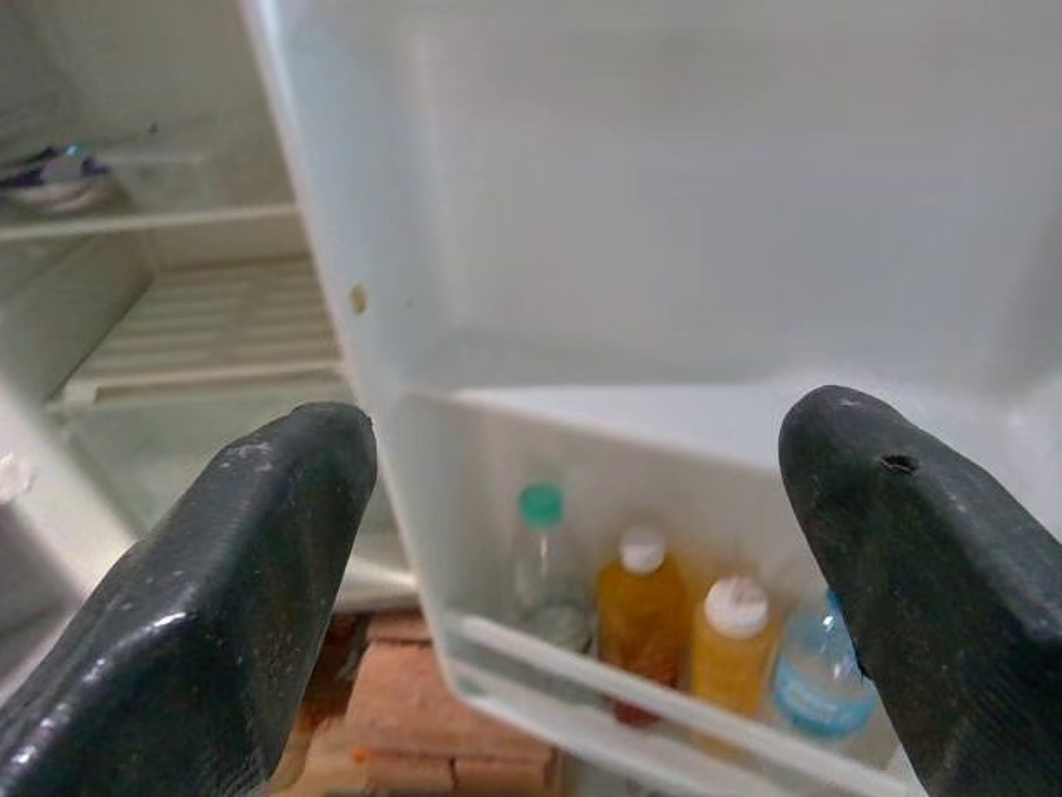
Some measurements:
Thinking about the actual objects, which is larger, the green cap at [540, 498] or the orange bottle?
1) the green cap
2) the orange bottle
Answer: 2
Image-space vertical direction needed to move the orange bottle onto the green cap at [540, 498]: up or down?
1) up
2) down
Answer: 1
